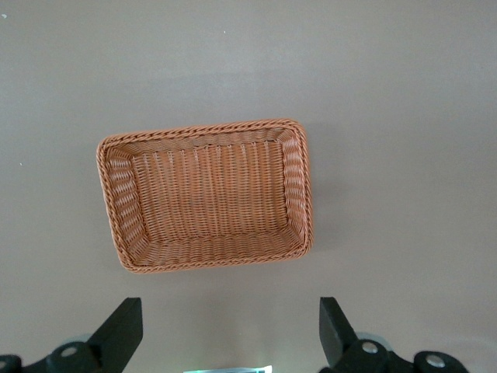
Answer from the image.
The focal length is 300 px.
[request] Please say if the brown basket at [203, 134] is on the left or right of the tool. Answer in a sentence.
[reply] Measured against the claw, the brown basket at [203, 134] lies left.
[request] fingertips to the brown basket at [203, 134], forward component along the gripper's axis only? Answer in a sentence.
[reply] The fingertips would draw level with the brown basket at [203, 134] after a forward move of 333 mm.
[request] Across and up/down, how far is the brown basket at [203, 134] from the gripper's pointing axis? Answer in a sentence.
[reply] To center the brown basket at [203, 134] on the tool axis, the gripper moves 67 mm left and 123 mm up.
